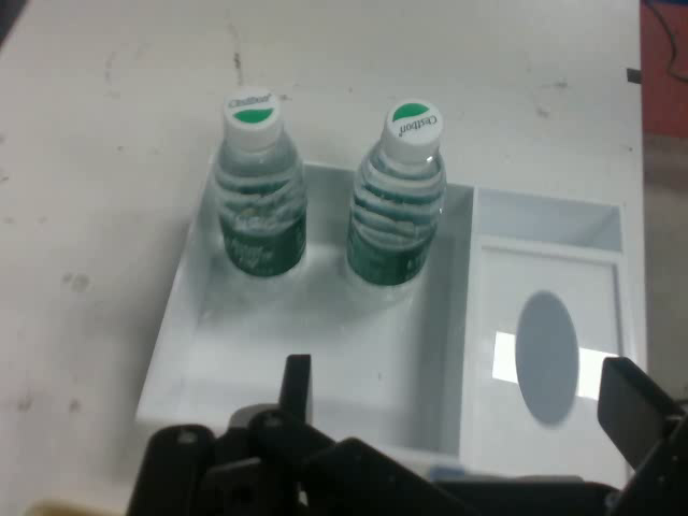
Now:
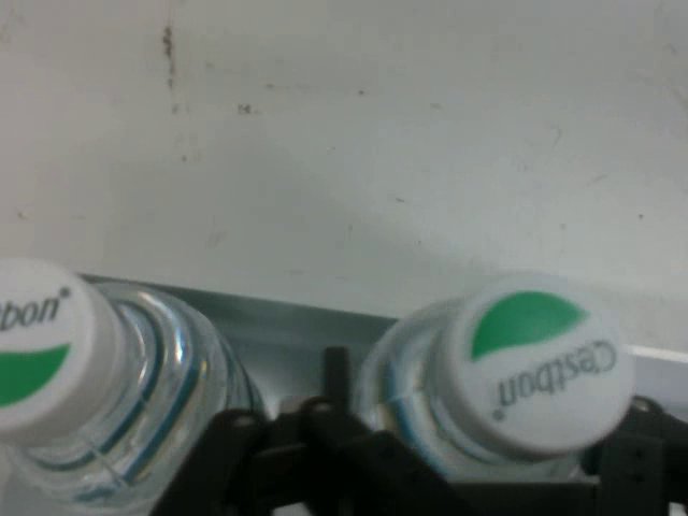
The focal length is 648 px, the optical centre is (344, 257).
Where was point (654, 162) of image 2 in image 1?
[517, 128]
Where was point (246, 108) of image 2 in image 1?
[284, 96]
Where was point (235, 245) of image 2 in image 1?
hidden
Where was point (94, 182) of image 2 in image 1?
[197, 134]
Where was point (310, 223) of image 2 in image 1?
[323, 157]
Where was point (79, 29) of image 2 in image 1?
[183, 52]
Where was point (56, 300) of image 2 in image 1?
[267, 96]
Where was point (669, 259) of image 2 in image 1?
[524, 177]
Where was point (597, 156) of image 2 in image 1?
[485, 124]
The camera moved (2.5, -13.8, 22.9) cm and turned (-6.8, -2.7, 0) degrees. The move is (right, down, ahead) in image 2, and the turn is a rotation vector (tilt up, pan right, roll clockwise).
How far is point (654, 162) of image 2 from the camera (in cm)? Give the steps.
In image 1: (517, 128)
Lens distortion: small
Without the rotation = (517, 128) rotated by (6.8, 2.7, 0) degrees = (556, 43)
Shift in y = 43 - 162 = -119 px
Pixels from centre = 43 - 257 = -214 px
Depth = (focal length · move down - pixels from centre · move ahead) / shift = (648 · (-13.8) - (-214) · 22.9) / (-119) = (-8942.4 - (-4900.6)) / (-119) = -4041.8 / (-119) = 34.0 cm
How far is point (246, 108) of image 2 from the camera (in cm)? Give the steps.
In image 1: (284, 96)
Lens distortion: small
Without the rotation = (284, 96) rotated by (6.8, 2.7, 0) degrees = (313, 12)
Shift in y = 12 - 108 = -96 px
Pixels from centre = 12 - 257 = -245 px
Depth = (focal length · move down - pixels from centre · move ahead) / shift = (648 · (-13.8) - (-245) · 22.9) / (-96) = (-8942.4 - (-5610.5)) / (-96) = -3331.9 / (-96) = 34.7 cm
